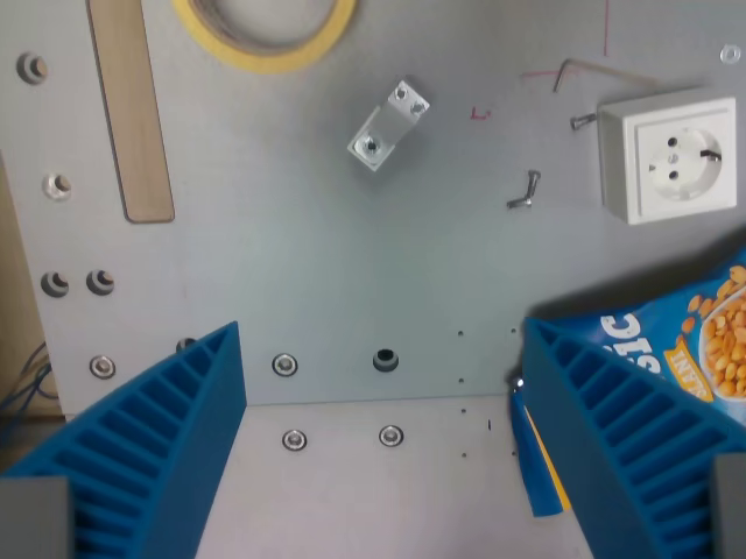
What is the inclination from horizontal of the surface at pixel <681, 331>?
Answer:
13 degrees
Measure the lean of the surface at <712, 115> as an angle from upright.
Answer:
88 degrees
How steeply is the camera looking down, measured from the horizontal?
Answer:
70 degrees
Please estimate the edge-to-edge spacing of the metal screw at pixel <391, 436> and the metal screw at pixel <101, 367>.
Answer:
189 mm
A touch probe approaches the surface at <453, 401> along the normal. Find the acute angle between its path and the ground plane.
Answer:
90 degrees
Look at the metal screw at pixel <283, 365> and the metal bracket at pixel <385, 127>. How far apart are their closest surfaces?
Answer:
146 mm
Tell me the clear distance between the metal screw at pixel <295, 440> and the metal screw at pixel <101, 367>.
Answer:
125 mm
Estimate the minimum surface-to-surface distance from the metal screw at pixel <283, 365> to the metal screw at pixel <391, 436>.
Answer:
77 mm
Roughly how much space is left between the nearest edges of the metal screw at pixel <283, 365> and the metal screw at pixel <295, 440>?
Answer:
44 mm
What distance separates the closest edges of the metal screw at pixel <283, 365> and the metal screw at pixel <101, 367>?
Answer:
107 mm
